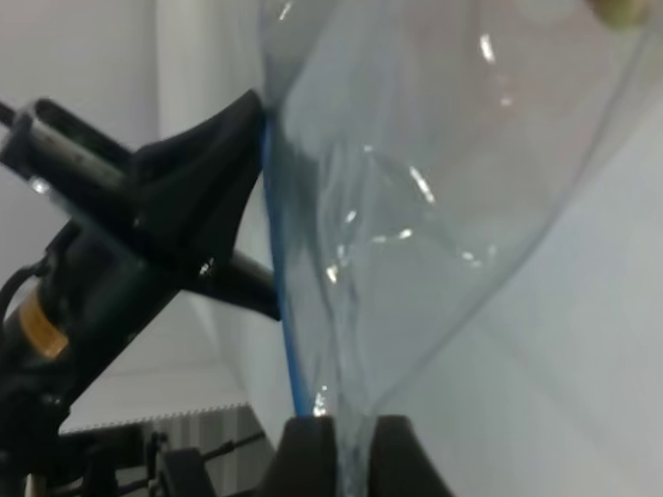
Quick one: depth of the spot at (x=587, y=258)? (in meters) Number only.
0.241

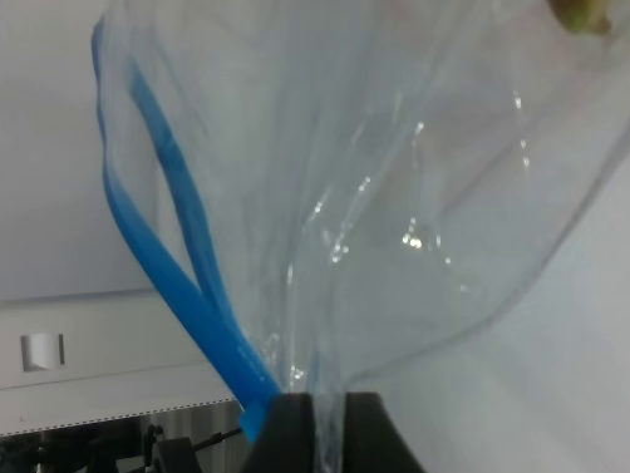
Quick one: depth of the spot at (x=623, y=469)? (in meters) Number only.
0.106

